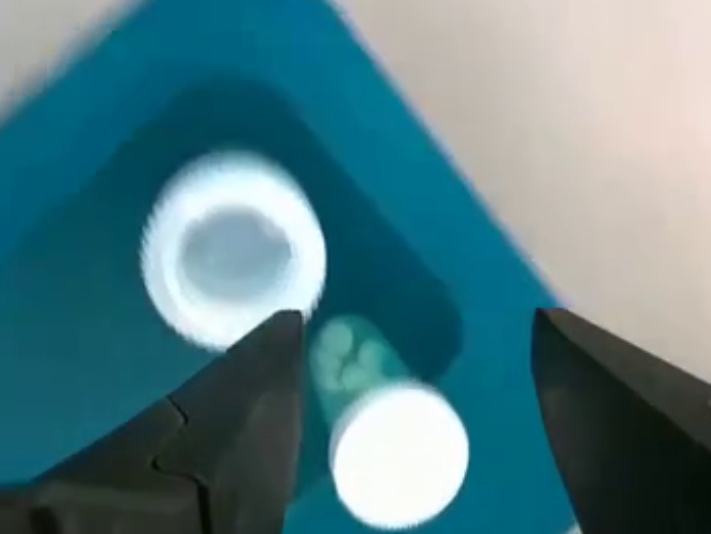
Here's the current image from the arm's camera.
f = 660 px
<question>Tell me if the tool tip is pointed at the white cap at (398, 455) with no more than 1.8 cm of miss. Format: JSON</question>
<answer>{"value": false}</answer>
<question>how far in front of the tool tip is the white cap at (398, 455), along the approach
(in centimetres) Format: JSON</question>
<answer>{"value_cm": 1.0}</answer>
